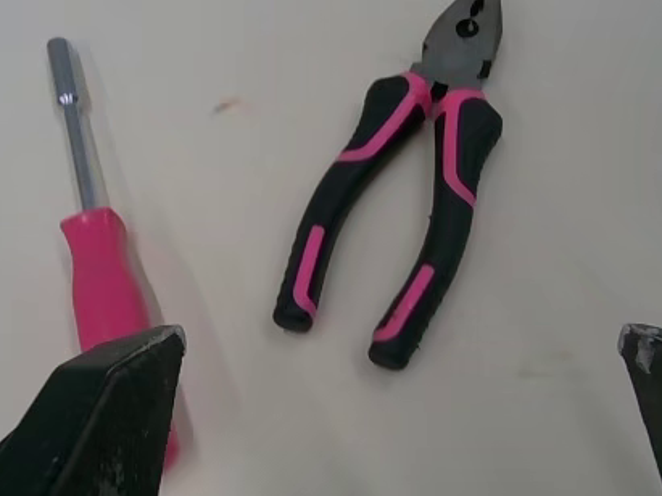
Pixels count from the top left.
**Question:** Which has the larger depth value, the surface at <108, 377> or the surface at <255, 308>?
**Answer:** The surface at <255, 308>

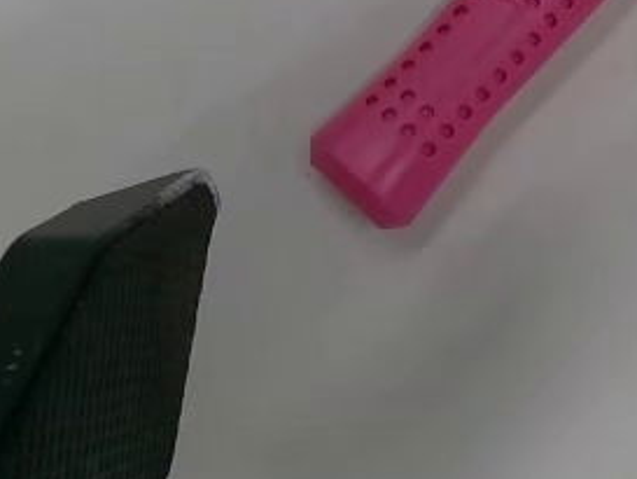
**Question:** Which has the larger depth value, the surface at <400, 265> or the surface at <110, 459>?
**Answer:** The surface at <400, 265>

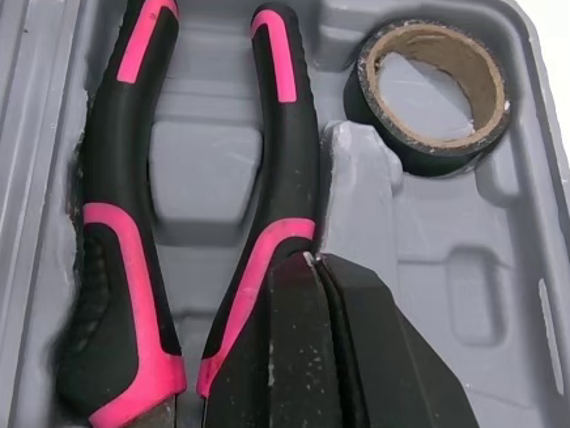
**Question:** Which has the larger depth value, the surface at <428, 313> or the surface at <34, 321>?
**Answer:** The surface at <428, 313>

